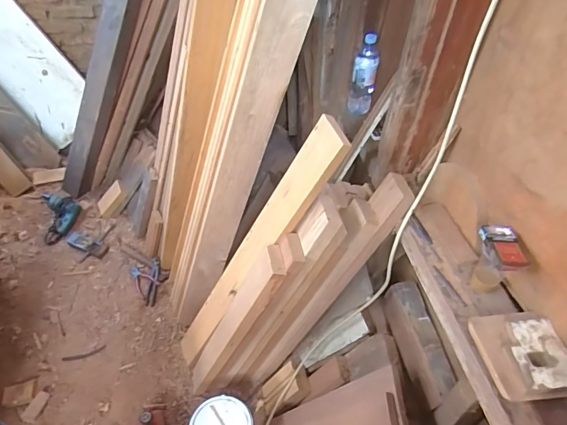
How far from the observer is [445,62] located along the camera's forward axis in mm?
869

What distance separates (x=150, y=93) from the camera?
2071 millimetres

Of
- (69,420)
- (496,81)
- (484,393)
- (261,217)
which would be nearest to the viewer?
(484,393)

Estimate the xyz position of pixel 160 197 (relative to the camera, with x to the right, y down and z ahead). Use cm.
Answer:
(-51.0, -6.0, 163.9)

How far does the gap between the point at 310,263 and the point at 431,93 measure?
459 millimetres

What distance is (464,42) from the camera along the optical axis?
0.849 metres

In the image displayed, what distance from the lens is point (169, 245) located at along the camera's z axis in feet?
5.464

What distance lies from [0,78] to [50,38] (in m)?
0.284

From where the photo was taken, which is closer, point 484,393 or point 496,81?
point 484,393

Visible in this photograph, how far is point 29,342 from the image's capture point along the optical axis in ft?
4.645

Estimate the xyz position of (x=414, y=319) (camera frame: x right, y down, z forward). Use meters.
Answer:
(0.330, 0.273, 1.020)

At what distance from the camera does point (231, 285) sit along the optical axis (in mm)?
1163

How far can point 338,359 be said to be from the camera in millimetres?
1205

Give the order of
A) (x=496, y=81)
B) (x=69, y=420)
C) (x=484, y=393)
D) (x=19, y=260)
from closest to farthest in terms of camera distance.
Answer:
(x=484, y=393) → (x=496, y=81) → (x=69, y=420) → (x=19, y=260)

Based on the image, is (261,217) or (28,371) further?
(28,371)

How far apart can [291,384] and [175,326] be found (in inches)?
20.03

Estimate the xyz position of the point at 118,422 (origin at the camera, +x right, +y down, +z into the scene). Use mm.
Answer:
(-542, 689, 1245)

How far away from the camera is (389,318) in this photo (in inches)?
43.33

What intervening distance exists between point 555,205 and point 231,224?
820 mm

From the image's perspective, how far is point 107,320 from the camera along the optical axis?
5.026 feet

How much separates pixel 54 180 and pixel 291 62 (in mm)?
1559

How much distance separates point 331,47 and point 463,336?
1.019m
